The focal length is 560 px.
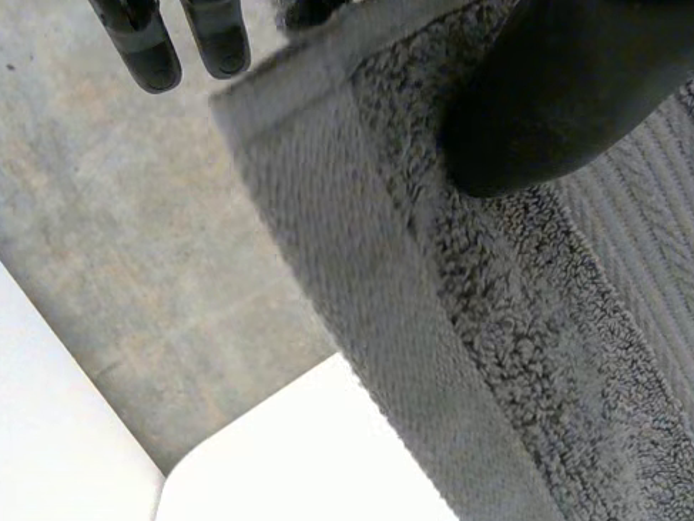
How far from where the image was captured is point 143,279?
0.667 m

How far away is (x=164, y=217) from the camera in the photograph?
66.2 centimetres

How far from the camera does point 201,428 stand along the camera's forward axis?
2.302 ft

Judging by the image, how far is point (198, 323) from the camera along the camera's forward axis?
2.248ft

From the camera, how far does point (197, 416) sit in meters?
0.700

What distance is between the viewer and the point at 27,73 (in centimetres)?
61.7

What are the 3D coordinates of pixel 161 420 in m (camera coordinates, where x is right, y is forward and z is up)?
(-0.219, 0.693, -0.190)

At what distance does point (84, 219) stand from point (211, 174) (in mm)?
146

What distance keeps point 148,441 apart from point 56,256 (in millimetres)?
242

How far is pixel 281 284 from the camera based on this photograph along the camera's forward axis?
0.696m

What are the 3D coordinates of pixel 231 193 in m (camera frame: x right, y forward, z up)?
(-0.135, 0.671, 0.080)

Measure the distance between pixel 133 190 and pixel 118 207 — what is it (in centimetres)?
2.5

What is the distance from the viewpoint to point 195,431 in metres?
0.701

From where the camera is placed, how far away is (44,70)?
24.38 inches

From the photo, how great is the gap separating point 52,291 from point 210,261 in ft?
0.568

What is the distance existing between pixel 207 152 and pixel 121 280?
177 mm

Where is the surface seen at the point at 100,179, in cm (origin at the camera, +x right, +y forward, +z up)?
(-27.5, 64.5, 9.2)

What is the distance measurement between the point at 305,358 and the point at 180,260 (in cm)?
19.3
